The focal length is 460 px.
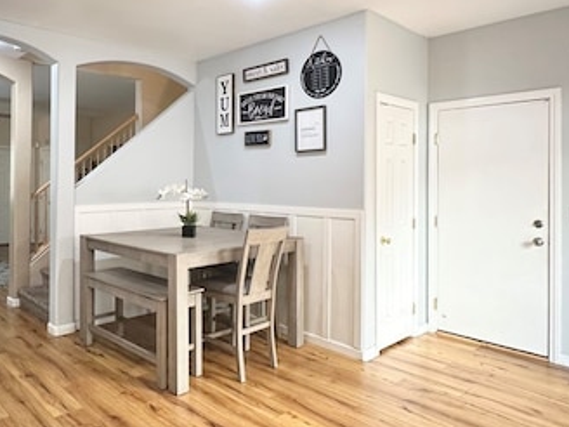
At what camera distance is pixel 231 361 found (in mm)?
3509

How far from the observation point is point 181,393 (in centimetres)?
289

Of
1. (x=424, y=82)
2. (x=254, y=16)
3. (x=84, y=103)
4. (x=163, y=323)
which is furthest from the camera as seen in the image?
(x=84, y=103)

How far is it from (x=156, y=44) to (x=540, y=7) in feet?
9.72

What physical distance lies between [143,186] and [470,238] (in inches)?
113

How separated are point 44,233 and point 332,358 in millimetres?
3920

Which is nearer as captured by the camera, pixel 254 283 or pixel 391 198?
pixel 254 283

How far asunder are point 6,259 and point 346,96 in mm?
6335

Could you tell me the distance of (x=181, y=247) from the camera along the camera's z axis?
10.3ft

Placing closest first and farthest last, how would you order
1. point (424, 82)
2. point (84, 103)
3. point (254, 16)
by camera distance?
1. point (254, 16)
2. point (424, 82)
3. point (84, 103)

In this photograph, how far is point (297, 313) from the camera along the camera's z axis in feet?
12.7

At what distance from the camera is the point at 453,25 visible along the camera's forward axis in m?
3.93

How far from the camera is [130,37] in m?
3.75

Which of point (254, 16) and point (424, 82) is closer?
point (254, 16)

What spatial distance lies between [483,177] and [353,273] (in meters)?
1.35

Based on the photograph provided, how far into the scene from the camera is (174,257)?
2.85 metres

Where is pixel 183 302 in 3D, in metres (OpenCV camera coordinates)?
(-0.66, 0.56, 2.89)

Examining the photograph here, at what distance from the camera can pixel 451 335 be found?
4390 millimetres

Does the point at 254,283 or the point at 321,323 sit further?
the point at 321,323

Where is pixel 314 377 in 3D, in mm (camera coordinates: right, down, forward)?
(160, 1092, 3334)

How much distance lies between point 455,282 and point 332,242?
1.22 metres

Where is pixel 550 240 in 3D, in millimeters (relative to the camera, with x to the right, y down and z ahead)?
(1834, 164, 3827)

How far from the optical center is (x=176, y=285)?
285 centimetres
